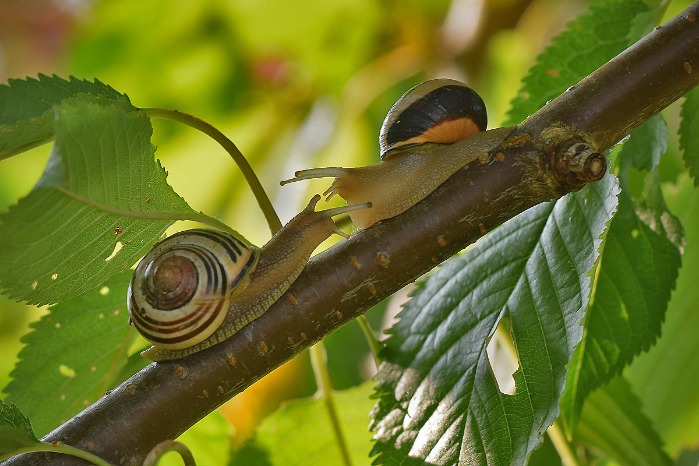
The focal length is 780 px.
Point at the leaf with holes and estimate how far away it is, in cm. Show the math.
Location: (73, 354)
Endpoints: (28, 414), (131, 273)
Span in the image = sqrt((131 - 28)**2 + (414 - 273)**2) = 175 px
Physical span ~ 3.1 cm
Distance = focal length * physical span / span in the image = 780 * 3.1 / 175 = 13.8 cm
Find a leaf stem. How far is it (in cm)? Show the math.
Location: (150, 214)
Endpoints: (53, 187), (240, 235)
Span in the image = sqrt((240 - 53)**2 + (235 - 187)**2) = 193 px
Physical span ~ 2.9 cm
Distance = focal length * physical span / span in the image = 780 * 2.9 / 193 = 11.7 cm
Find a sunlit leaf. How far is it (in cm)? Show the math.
Location: (628, 280)
Endpoints: (569, 434), (664, 123)
Span in the image = sqrt((664 - 569)**2 + (434 - 123)**2) = 325 px
Physical span ~ 5.6 cm
Distance = focal length * physical span / span in the image = 780 * 5.6 / 325 = 13.4 cm
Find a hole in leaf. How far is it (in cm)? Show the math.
Location: (502, 357)
Endpoints: (500, 319), (505, 394)
Span in the image = sqrt((505 - 500)**2 + (394 - 319)**2) = 75 px
Physical span ~ 1.6 cm
Distance = focal length * physical span / span in the image = 780 * 1.6 / 75 = 16.6 cm
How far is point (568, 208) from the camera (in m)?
0.125
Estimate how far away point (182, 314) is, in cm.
11.2
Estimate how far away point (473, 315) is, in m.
0.125
